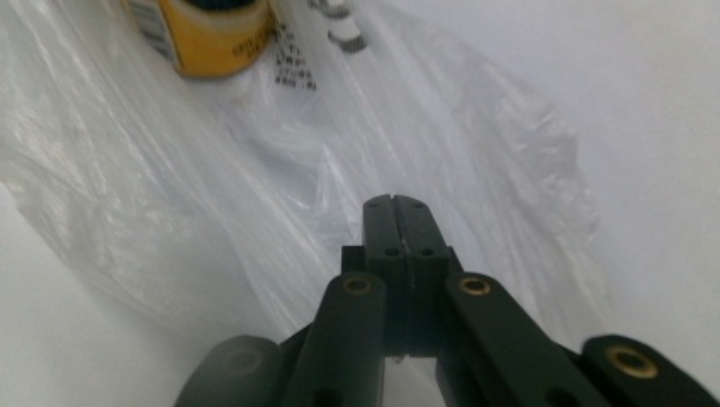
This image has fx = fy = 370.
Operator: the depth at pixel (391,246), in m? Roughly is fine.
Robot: 0.08 m or so.
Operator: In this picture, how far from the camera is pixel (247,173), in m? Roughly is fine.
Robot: I'd estimate 0.17 m.
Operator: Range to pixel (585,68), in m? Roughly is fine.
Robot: The depth is 0.20 m.
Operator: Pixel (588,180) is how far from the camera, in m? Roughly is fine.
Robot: 0.18 m, roughly.
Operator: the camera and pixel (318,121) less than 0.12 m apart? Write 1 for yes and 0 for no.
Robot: 0
